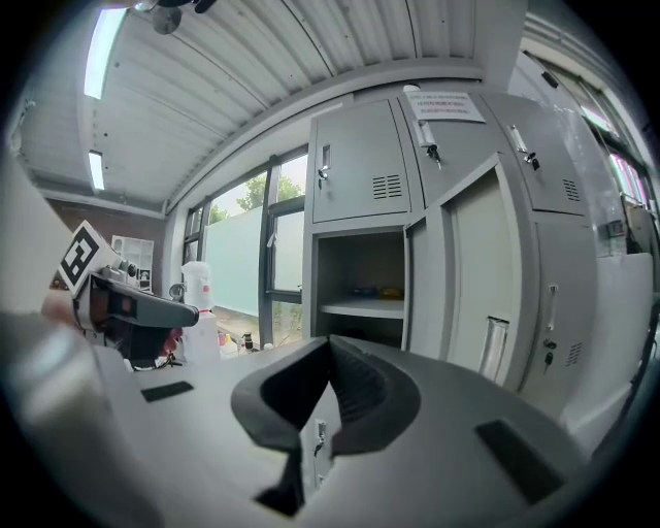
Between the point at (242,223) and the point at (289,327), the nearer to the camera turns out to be the point at (289,327).
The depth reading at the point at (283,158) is 1.52 m.
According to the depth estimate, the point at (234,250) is 1.76 m from the camera.
